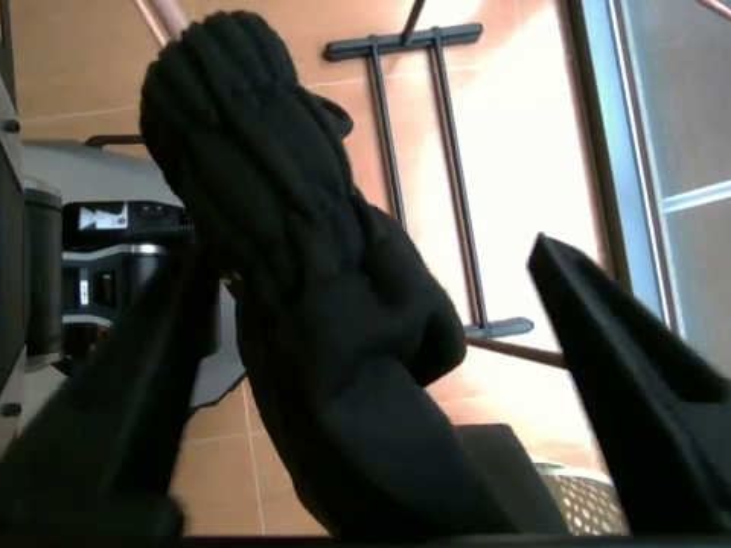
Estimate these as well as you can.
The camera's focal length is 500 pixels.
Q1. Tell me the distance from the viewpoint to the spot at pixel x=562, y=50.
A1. 130 centimeters

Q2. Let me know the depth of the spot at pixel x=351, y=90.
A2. 124 centimeters

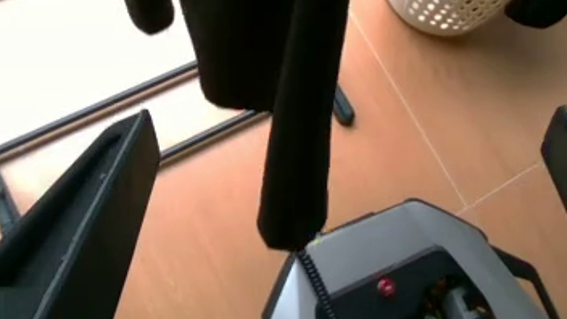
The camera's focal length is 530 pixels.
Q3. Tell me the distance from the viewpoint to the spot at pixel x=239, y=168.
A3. 125 centimeters

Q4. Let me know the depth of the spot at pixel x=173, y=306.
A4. 116 centimeters

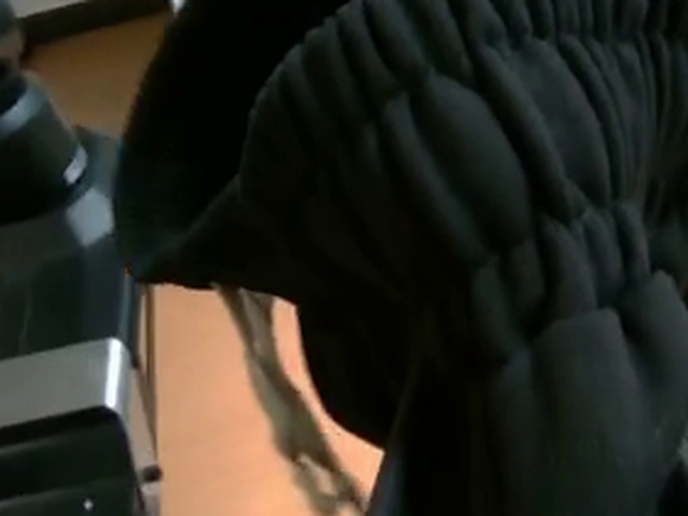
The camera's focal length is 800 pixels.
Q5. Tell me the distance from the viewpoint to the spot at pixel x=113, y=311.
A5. 51 centimeters

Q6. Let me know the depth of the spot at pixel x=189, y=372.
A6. 170 centimeters

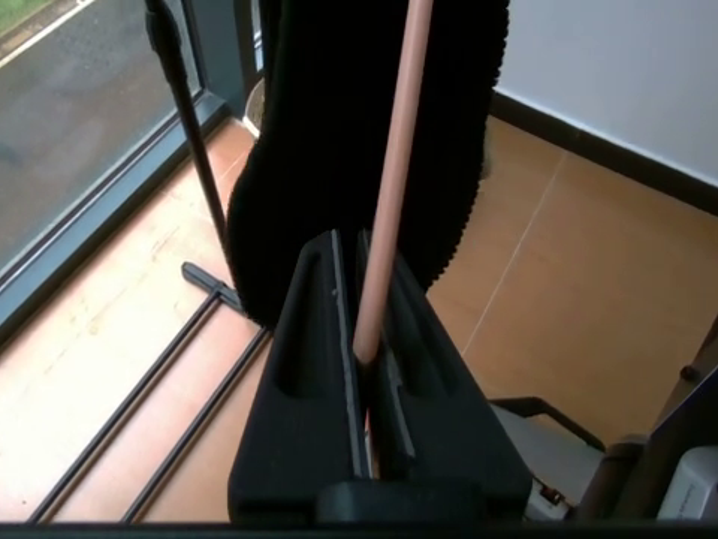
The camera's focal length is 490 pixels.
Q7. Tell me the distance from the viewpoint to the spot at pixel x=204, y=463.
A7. 109 centimeters

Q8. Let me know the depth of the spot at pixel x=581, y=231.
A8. 148 centimeters

